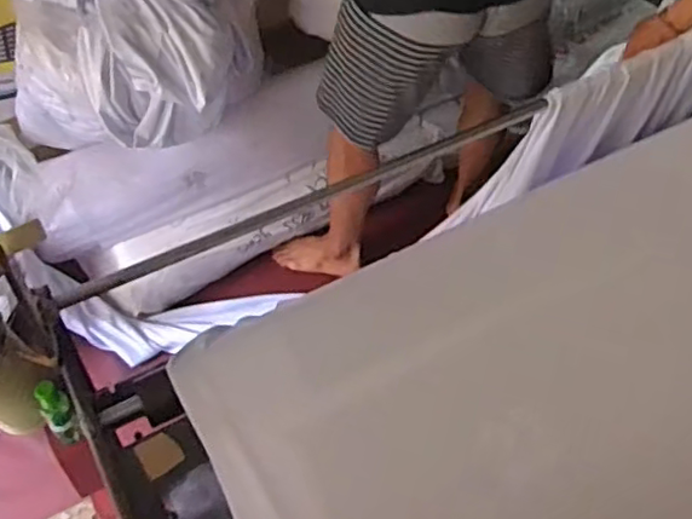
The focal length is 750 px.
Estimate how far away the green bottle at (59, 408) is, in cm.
87.1
